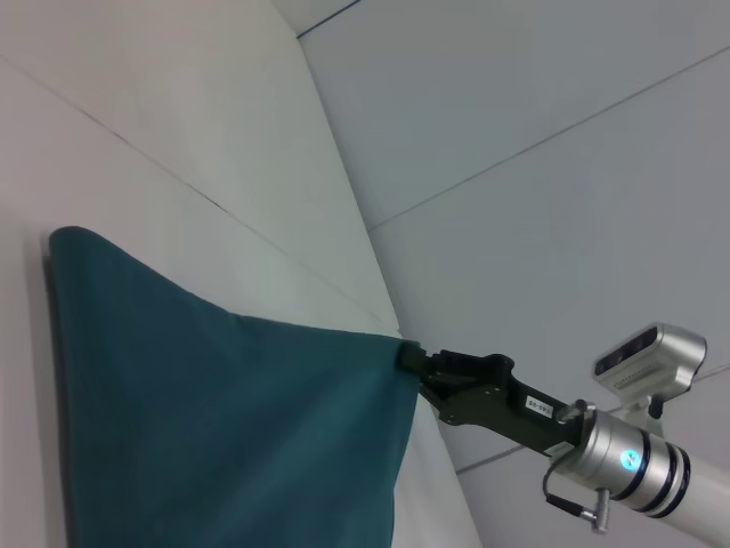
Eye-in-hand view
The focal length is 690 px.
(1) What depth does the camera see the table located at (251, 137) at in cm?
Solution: 73.5
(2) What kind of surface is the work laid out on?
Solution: a smooth white tabletop with thin seams
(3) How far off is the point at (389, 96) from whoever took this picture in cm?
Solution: 111.9
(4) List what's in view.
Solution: teal cloth, robot arm with black gripper, silver camera-like unit, white surface, grey panels
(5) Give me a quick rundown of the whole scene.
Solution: A robot arm with a black gripper is at the corner of a dark teal cloth, which is spread on a white surface. A small silver camera-like unit is mounted on the arm. Plain grey panels with thin seams fill the background on the right.
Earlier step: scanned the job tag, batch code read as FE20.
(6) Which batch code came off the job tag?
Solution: The batch code was FE20.
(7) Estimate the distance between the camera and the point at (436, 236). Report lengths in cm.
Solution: 102.8
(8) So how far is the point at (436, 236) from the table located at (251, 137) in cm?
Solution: 38.1
